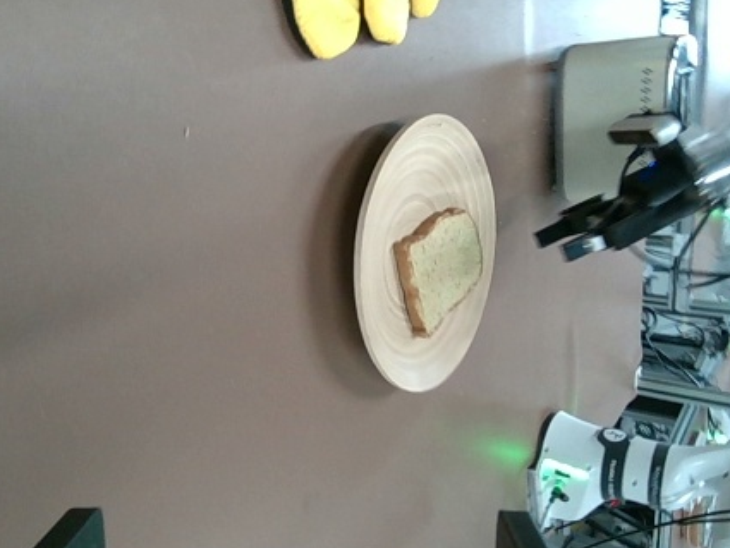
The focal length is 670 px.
Prompt: Give the pixel coordinates of the toast. Answer "absent" if you can't see it.
Response: (440,265)

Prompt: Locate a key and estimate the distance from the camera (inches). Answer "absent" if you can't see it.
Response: absent

Prompt: Find a plate and give the pixel. Answer "absent" if you can't see it.
Response: (431,344)

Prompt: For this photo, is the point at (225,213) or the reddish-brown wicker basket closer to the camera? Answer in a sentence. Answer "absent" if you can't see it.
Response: absent

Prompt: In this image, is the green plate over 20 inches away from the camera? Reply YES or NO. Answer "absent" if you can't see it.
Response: absent

